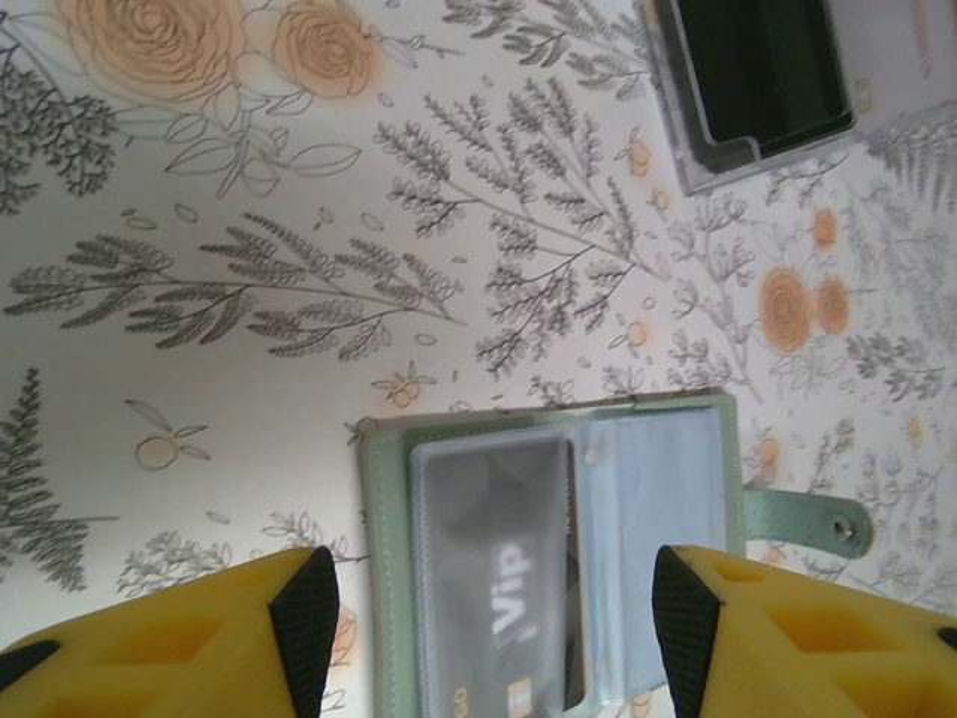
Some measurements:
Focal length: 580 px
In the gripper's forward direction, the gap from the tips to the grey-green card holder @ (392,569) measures five centimetres.
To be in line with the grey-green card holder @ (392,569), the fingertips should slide three centimetres left.
